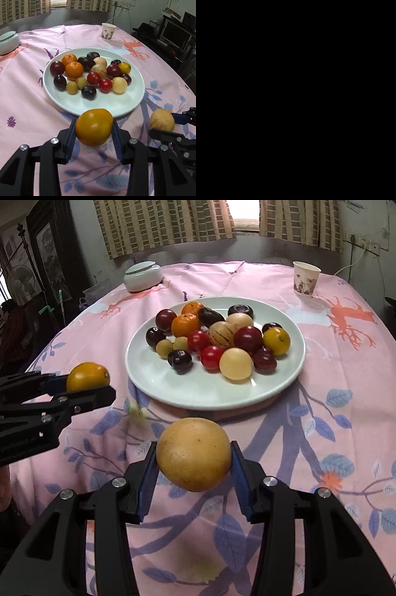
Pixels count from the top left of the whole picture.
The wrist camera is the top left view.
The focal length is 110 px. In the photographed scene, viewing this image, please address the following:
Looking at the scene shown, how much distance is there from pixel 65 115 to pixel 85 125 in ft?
0.375

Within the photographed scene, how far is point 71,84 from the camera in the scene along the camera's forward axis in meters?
0.220

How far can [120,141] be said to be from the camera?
3.34 inches

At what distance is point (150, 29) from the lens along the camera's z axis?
3.191 ft

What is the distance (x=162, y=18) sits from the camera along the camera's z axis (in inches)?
40.14

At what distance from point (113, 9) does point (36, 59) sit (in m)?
1.146

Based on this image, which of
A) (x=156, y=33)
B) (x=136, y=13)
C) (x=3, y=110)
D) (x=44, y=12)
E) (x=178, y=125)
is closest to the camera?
(x=3, y=110)

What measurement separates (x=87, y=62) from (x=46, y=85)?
11.7 cm

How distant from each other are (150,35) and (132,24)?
29.6cm

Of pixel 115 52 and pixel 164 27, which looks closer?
pixel 115 52

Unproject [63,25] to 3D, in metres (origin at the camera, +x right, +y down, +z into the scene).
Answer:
(-0.217, -0.458, 0.535)

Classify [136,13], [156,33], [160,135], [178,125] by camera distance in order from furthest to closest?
[156,33], [136,13], [178,125], [160,135]

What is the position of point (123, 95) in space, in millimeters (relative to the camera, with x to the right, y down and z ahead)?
(63, -7, 254)

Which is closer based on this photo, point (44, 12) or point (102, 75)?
point (102, 75)

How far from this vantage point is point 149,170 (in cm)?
14.7

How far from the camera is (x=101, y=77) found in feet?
0.835

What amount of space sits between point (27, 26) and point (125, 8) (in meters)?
1.158

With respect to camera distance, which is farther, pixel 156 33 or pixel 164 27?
pixel 156 33

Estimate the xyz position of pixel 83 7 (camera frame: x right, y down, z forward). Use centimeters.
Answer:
(-12.6, -84.2, 71.9)

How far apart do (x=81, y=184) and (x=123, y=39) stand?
612 millimetres

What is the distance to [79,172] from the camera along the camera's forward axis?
0.140m

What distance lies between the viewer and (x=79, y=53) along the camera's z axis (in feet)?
1.036

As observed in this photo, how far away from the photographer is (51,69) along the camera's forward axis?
232mm
